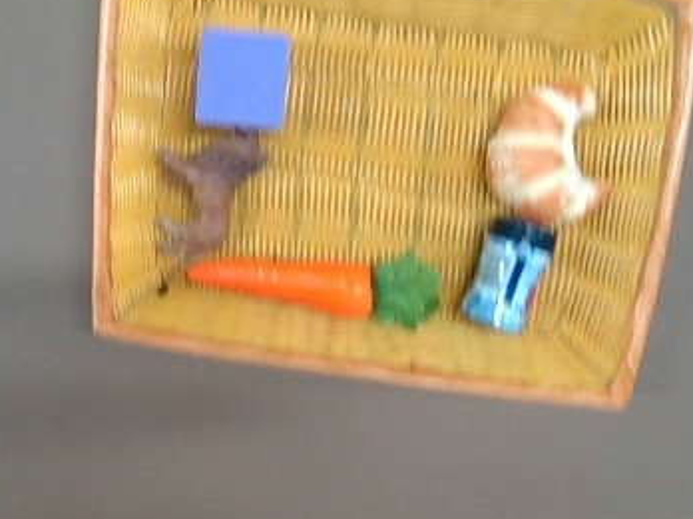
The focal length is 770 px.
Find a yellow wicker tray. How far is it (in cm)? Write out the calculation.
Position in the image: (415, 40)
Edges: (99, 127), (674, 199)
Span in pixels = √((674 − 99)² + (199 − 127)²) = 579 px
Actual span ≈ 39.0 cm
Distance = focal length × actual span / span in pixels = 770 × 39.0 / 579 = 51.9 cm
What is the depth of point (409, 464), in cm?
61.7
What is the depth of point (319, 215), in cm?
58.3
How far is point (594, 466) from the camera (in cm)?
60.9
